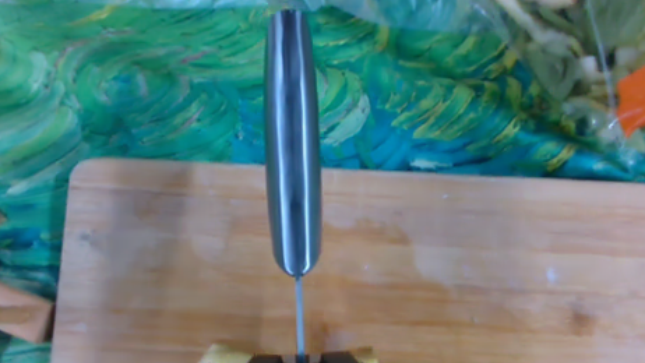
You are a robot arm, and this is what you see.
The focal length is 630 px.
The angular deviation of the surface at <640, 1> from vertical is 65°.
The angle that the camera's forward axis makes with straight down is 9°.
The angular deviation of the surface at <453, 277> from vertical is 90°.
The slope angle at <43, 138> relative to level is 0°.
